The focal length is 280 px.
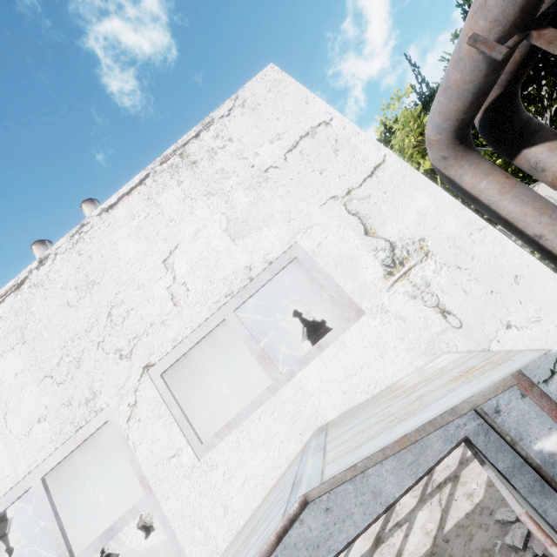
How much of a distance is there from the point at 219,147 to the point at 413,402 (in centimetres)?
438

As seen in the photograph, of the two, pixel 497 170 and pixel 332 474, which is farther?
pixel 497 170

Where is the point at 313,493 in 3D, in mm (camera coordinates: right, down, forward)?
(217, 1319, 1713)

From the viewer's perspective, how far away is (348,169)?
3.98 meters

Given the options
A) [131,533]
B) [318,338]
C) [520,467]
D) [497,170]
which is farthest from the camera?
[318,338]

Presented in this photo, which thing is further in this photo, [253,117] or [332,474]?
[253,117]

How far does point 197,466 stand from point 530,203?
551cm

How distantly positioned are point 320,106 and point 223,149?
167 centimetres

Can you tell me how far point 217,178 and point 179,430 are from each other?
11.8 feet

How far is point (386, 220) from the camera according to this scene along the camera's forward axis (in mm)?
3680

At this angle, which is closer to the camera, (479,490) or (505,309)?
(505,309)

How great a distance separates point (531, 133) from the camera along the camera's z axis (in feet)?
13.3

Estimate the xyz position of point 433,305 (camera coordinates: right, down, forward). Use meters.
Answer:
(1.84, 0.32, 3.30)

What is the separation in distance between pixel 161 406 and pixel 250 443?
1.26m

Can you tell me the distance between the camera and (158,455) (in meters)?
3.45

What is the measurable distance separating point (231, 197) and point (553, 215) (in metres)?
4.43

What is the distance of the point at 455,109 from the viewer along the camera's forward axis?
3.49 meters

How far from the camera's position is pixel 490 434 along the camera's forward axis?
288 centimetres

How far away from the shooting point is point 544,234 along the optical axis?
3762 millimetres

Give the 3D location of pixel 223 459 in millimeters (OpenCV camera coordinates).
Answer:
(-654, 2147, 3295)

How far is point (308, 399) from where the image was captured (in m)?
3.29

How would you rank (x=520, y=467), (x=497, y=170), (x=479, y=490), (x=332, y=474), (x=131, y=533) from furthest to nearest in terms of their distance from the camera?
(x=131, y=533) > (x=479, y=490) > (x=497, y=170) > (x=520, y=467) > (x=332, y=474)

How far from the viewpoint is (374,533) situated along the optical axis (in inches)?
265
